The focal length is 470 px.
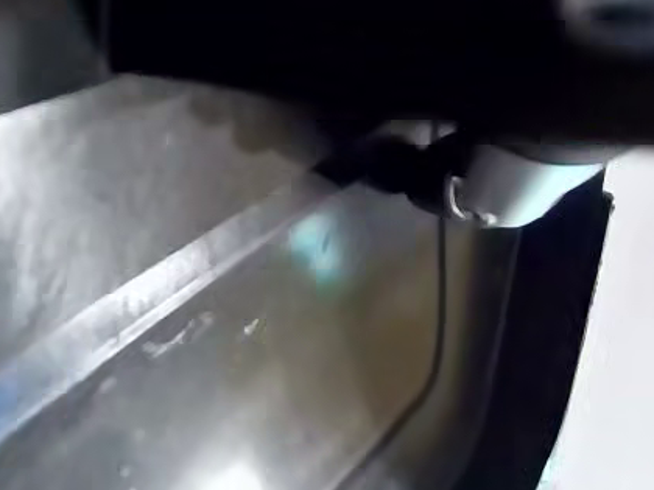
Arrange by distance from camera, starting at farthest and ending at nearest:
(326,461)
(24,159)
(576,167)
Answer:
(326,461)
(576,167)
(24,159)

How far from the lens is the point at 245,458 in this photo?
10.5 centimetres

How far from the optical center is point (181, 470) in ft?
0.30

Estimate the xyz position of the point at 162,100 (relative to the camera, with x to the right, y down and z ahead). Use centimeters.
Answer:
(-2.5, -2.2, 6.7)

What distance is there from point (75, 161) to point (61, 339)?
0.087 feet

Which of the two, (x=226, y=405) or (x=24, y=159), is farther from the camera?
(x=226, y=405)

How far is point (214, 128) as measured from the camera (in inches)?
2.94

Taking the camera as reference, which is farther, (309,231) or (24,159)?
(309,231)

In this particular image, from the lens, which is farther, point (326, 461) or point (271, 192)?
point (326, 461)

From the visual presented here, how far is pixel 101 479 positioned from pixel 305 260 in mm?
54

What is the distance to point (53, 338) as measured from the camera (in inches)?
2.61

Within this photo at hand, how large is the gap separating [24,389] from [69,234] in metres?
0.02

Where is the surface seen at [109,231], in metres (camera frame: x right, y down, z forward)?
(-0.033, -0.002, 0.068)

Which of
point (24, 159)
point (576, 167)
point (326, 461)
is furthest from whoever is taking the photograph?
point (326, 461)

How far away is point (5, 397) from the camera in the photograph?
64 millimetres

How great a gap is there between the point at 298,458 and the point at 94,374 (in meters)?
0.06

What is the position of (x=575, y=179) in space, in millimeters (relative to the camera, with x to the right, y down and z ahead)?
(44, -12, 88)

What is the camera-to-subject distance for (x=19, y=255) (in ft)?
0.20

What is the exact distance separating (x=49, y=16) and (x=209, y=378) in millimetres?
66

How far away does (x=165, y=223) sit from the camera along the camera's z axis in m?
0.07

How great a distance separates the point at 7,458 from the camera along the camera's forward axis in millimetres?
66

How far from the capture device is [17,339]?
6.3 cm
